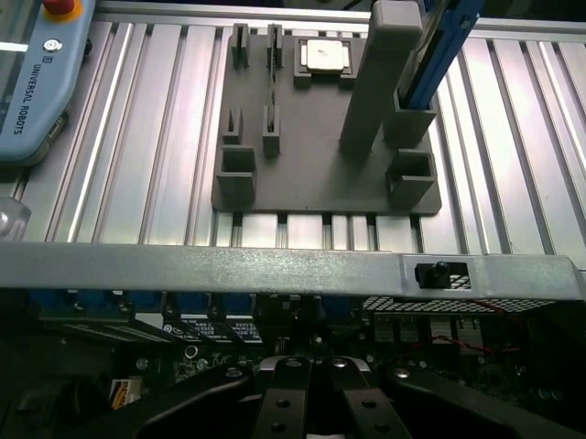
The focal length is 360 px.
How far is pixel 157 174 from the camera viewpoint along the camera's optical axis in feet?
1.11

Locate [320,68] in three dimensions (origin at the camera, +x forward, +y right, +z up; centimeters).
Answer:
(36.6, 2.8, 15.9)

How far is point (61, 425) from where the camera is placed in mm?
190

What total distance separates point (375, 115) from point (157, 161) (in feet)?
0.67

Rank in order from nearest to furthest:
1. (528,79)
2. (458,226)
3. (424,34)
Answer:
(424,34) → (458,226) → (528,79)

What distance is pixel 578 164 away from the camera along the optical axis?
0.36m

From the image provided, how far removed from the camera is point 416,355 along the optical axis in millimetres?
254

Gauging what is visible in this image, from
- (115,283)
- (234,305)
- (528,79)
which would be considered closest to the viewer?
(115,283)

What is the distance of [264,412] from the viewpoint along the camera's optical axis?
8.1cm

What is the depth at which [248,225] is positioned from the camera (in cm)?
31.7

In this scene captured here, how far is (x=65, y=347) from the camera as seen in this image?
0.621 feet

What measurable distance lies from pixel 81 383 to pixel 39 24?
36.8cm

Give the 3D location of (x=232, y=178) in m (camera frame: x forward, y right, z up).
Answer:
(0.289, -0.048, 0.036)

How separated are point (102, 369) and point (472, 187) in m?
0.34

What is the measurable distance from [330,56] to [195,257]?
0.32m

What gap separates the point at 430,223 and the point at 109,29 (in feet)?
1.35

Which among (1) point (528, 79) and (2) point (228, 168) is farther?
(1) point (528, 79)

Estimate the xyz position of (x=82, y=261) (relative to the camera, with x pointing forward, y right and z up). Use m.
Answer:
(0.125, -0.073, -0.013)

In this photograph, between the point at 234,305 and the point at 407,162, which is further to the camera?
the point at 407,162

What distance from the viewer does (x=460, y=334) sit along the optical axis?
0.785 feet

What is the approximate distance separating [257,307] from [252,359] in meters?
0.11

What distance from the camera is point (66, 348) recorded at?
0.624 ft

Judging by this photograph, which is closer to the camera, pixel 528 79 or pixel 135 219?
pixel 135 219
